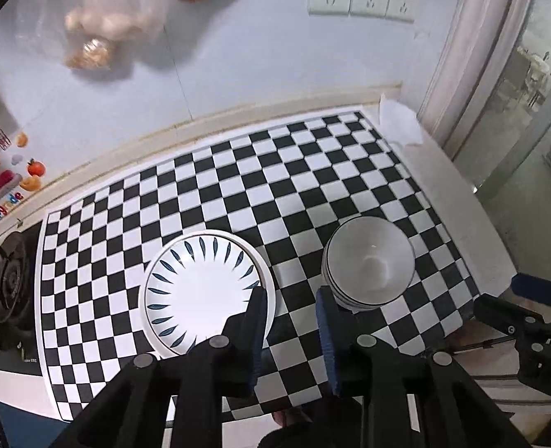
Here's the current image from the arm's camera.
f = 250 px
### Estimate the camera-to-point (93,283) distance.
411 mm

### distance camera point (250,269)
364 mm

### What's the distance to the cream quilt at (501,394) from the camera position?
I can't find the cream quilt in this picture.

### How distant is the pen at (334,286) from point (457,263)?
I can't find the pen in this picture.

